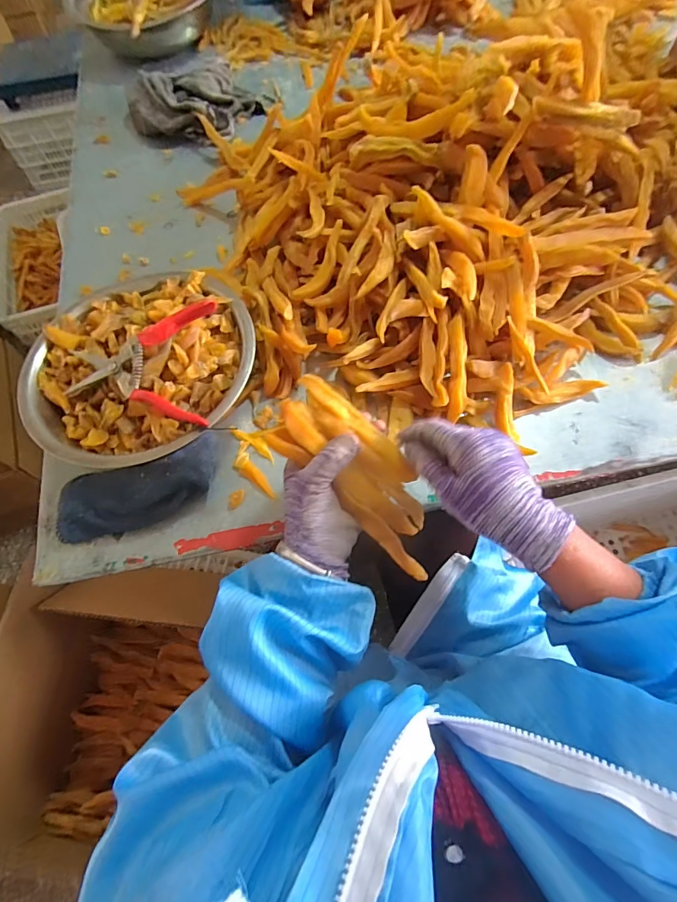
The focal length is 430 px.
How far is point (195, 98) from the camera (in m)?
0.717
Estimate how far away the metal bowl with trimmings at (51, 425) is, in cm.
48.7
